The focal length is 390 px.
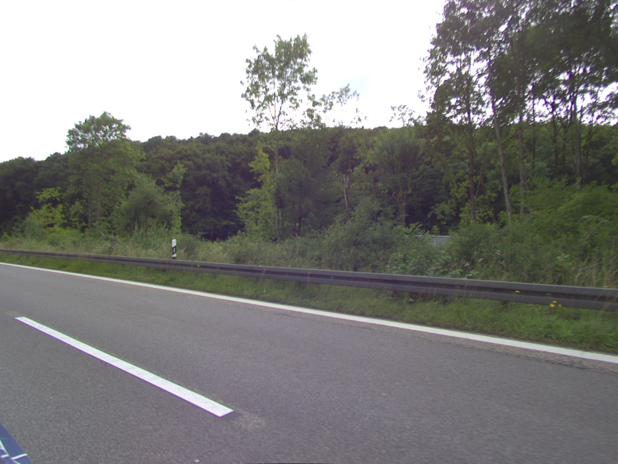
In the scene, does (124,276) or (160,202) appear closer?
(124,276)

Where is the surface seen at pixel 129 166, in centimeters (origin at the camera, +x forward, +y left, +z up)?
(5367, 2555, 898)

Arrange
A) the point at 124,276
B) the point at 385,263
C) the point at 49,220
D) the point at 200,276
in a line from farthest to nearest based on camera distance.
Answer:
the point at 49,220 → the point at 124,276 → the point at 200,276 → the point at 385,263

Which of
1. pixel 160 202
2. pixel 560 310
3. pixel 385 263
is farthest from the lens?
pixel 160 202

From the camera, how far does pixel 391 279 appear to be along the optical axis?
7445 mm

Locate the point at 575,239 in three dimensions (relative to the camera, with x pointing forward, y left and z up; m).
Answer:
(8.21, -5.51, -0.16)

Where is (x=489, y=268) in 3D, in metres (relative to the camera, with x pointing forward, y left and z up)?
(9.00, -4.13, -0.80)

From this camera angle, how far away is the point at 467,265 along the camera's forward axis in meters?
8.21

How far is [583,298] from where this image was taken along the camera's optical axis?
5.61 m

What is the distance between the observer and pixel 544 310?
19.9ft

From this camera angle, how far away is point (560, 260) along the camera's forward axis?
7773 mm

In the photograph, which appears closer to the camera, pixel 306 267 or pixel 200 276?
pixel 306 267

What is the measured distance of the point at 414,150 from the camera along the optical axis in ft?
86.0

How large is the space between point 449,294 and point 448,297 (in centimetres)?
62

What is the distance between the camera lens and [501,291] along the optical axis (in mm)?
6277

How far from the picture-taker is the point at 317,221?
26.0 m

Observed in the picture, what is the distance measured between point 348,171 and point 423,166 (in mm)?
5126

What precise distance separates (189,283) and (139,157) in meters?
48.7

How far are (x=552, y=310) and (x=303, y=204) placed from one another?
67.2 ft

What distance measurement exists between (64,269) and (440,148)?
34029 mm

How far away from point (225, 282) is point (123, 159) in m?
50.3

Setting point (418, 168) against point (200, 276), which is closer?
point (200, 276)

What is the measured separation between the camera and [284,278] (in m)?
9.17
